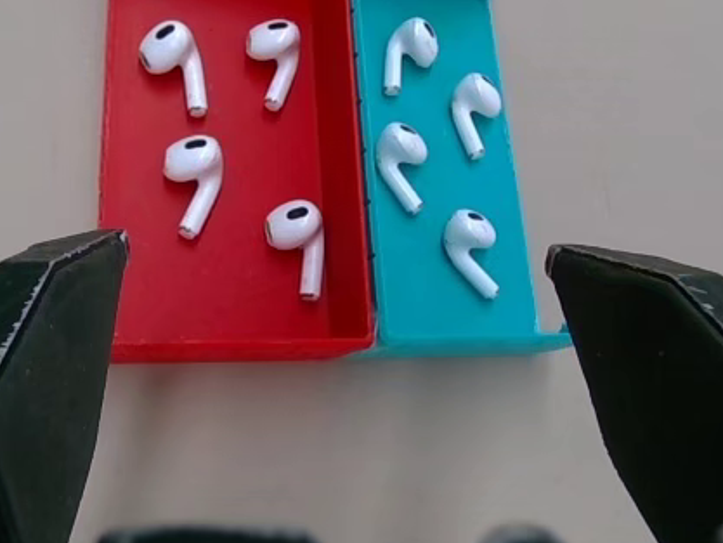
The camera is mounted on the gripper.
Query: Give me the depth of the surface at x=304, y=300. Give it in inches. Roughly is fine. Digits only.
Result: 8
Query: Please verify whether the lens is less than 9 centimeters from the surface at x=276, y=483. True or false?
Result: False
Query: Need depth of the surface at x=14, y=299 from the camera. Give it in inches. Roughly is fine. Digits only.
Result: 3
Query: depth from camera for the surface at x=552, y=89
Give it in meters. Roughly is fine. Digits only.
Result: 0.28
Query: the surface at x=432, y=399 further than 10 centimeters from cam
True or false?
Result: True
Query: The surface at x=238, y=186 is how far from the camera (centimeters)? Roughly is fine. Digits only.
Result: 21
